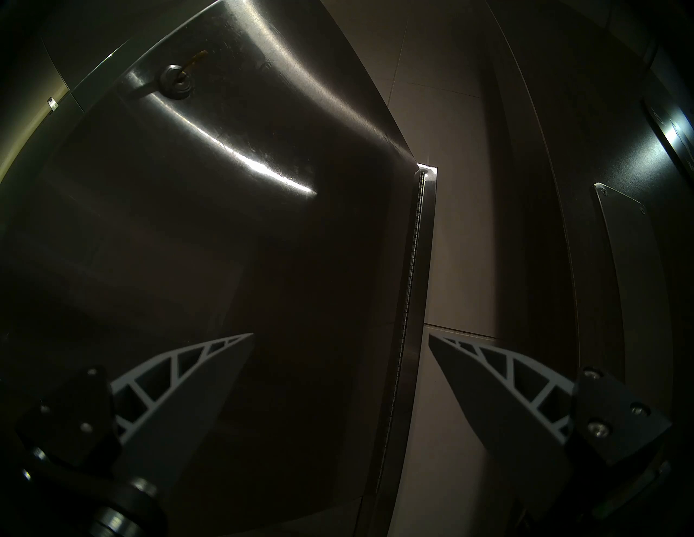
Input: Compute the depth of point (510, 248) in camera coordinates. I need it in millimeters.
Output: About 430 millimeters
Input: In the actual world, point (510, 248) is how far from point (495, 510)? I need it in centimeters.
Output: About 39.9 centimeters
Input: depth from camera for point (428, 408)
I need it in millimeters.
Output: About 335 millimeters
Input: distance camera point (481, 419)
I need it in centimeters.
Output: About 7.7 centimeters
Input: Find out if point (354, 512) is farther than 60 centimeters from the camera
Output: No
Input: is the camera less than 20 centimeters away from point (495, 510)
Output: No
